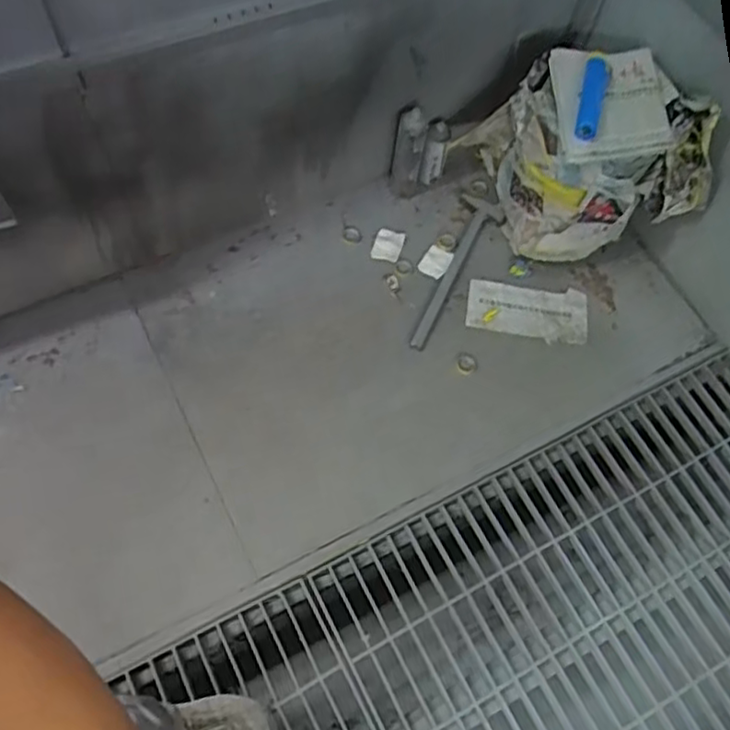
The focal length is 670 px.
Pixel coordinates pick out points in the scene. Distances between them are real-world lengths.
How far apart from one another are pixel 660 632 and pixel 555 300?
772mm

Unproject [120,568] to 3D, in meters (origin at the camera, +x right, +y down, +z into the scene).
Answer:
(-0.468, 0.389, 1.280)

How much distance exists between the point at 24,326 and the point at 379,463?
0.783 metres

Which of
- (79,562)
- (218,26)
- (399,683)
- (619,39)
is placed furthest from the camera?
(619,39)

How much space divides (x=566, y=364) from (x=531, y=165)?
0.462m

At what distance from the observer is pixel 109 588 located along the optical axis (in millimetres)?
1260

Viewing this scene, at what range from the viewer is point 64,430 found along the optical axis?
52.86 inches

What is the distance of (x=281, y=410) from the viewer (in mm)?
1455

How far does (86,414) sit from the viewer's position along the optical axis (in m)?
1.353

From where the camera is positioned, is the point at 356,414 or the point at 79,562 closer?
the point at 79,562

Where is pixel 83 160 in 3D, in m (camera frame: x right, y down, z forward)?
(-0.498, -0.361, 1.193)

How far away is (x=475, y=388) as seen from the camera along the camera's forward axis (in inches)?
58.80

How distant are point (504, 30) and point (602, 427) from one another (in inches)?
37.58

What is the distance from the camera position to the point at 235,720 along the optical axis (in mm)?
1116

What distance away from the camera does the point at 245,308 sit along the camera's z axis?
1514 millimetres

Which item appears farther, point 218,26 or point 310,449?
point 310,449

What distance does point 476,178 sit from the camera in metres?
1.782

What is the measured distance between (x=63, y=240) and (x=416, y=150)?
2.746ft

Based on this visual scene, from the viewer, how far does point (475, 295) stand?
1600 millimetres

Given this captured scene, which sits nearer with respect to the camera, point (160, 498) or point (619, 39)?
point (160, 498)

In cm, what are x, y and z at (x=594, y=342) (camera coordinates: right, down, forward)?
(54.8, -5.3, 158.0)

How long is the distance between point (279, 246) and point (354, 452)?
0.526 metres

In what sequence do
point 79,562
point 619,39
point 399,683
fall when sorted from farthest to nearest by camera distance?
1. point 619,39
2. point 399,683
3. point 79,562
